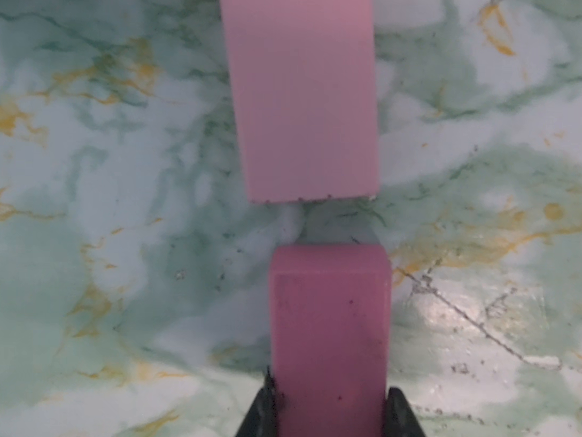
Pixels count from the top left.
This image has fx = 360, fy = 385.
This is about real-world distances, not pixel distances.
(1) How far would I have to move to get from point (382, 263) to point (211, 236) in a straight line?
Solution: 4.6 centimeters.
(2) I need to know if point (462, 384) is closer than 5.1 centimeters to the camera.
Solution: No.
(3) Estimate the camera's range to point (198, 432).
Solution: 11.9 centimeters.
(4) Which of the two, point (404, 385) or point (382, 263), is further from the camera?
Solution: Point (404, 385).
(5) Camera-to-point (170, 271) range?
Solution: 10.3 centimeters.
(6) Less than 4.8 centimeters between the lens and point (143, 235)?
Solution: No.
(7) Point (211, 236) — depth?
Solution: 9.9 centimeters.
